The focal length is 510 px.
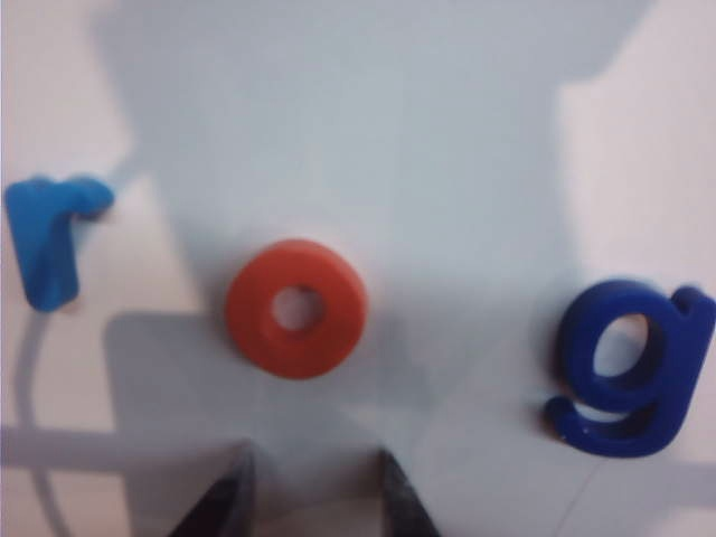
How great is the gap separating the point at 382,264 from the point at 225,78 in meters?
0.039

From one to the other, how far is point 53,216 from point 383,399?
0.213 feet

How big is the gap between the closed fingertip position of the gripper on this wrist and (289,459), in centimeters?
0.8

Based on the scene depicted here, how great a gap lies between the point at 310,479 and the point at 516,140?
7.5 centimetres

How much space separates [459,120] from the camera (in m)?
0.080

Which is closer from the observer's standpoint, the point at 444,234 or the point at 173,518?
the point at 444,234

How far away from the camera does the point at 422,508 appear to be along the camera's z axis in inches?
3.21

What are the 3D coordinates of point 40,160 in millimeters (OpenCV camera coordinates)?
(-54, -18, 85)

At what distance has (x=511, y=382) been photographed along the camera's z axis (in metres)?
0.094

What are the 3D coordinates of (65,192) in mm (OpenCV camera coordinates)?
(-48, -12, 82)

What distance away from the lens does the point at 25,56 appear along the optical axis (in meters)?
0.080

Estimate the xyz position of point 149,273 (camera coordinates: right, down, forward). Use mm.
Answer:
(-38, 1, 90)

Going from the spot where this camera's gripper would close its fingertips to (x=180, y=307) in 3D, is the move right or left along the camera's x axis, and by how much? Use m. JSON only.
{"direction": "left", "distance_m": 0.024}

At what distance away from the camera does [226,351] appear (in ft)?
0.309

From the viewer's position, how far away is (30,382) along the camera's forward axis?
0.098 m

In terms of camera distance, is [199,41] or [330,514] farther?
[330,514]

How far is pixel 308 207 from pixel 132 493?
71 millimetres

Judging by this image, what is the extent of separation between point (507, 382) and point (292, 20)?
0.233 ft

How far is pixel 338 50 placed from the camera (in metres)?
0.078

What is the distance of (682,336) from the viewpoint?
85mm

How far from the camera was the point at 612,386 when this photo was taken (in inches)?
3.50

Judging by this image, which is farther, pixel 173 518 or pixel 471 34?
pixel 173 518

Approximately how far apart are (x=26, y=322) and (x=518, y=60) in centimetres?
9.7

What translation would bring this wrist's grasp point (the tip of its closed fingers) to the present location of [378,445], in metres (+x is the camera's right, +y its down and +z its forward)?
(0.012, -0.002, 0.003)
